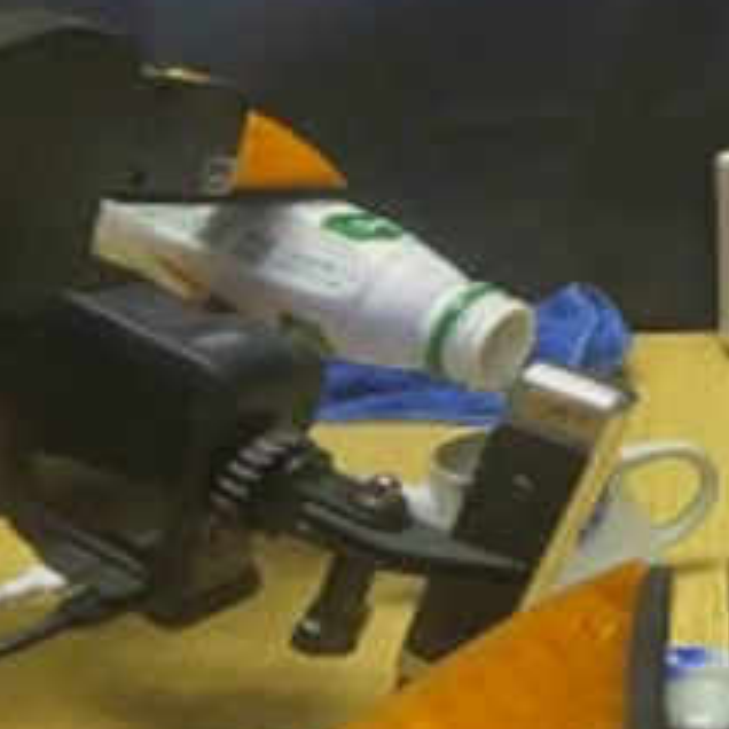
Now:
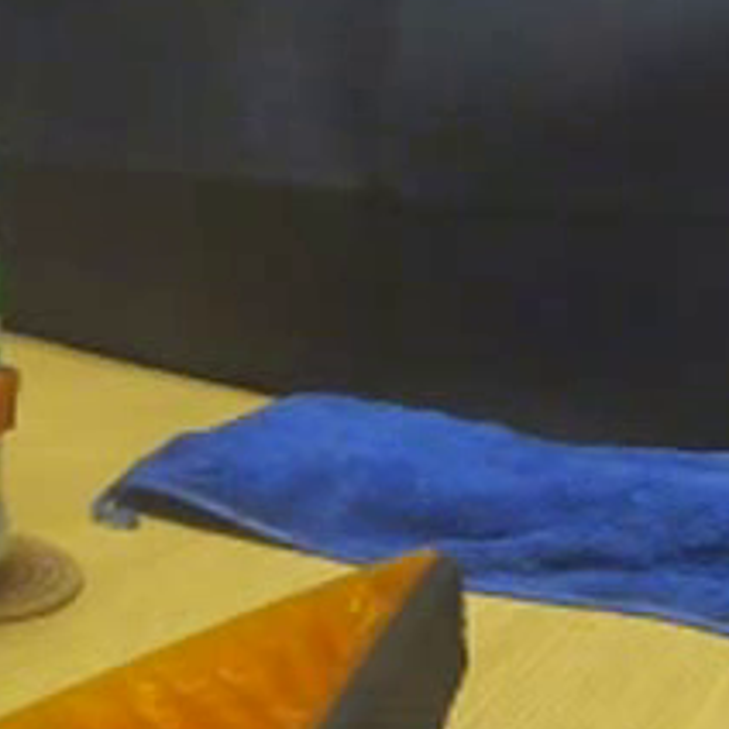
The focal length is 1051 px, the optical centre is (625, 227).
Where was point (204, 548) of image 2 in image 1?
hidden
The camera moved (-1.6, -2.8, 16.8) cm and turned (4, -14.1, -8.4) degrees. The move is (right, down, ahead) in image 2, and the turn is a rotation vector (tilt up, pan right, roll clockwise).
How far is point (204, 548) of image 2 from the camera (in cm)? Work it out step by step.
Match in image 1: hidden, so can't triangulate
Depth by eye: about 39.1 cm
